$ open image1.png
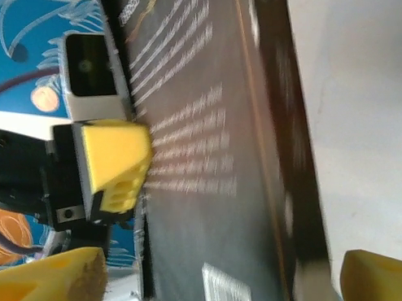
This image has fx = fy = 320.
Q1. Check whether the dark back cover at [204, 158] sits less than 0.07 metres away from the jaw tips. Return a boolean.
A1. true

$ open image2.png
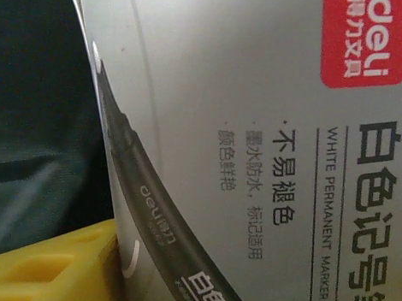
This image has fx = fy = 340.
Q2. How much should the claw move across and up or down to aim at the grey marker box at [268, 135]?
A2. 0.002 metres to the right / 0.043 metres up

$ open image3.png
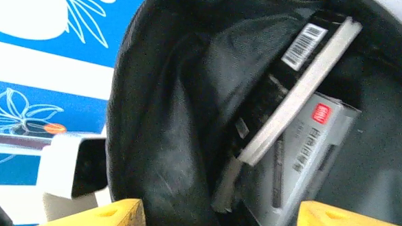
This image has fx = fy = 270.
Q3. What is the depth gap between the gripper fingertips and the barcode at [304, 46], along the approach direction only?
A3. approximately 0.157 metres

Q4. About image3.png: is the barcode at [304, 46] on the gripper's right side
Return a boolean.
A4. true

